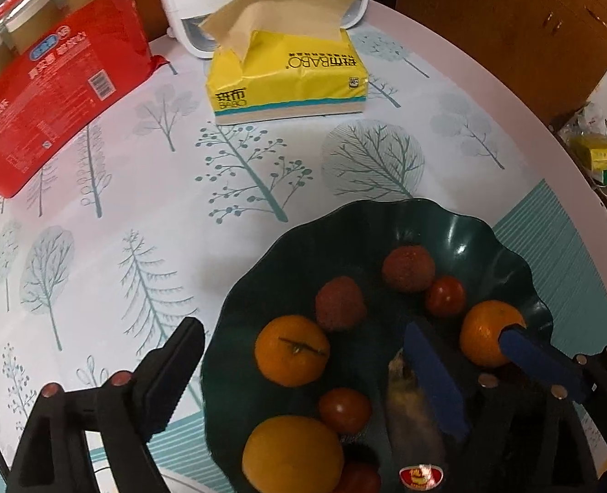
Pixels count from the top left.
### farther from camera: the point at [504, 338] than the green bowl at [463, 247]?
No

### How much distance lies between the point at [177, 418] and the green bowl at [463, 247], point to point (cm)?
22.6 cm

### Let me know the depth of the point at [359, 45]. Use cm.
28.8 cm

### Which is nearest the camera out of the point at [420, 35] and the point at [516, 237]?
The point at [516, 237]

### From where this photo was taken, how far away is the point at [177, 418] (cm)?
14.9 cm

### camera to the point at [294, 205] distance pls
Use cm.
20.3 cm

### What's the camera's distance to the point at [320, 107] (cm)?
22.5 cm

